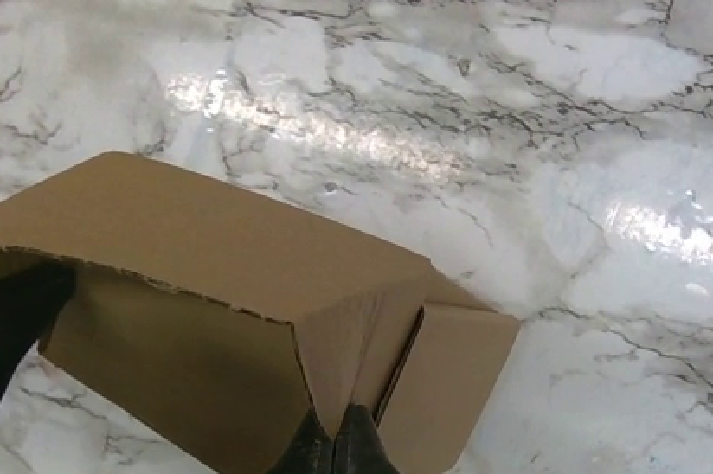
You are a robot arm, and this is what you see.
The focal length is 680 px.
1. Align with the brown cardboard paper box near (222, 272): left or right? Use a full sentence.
In the photo, the brown cardboard paper box near (222, 272) is found to the left of the gripper.
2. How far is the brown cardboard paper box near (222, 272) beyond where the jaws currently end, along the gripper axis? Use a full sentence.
The approach depth from the fingertips to the brown cardboard paper box near (222, 272) is about 1.5 centimeters.
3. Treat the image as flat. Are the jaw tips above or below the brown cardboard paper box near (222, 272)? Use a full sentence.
The jaw tips appear below the brown cardboard paper box near (222, 272) in the image.
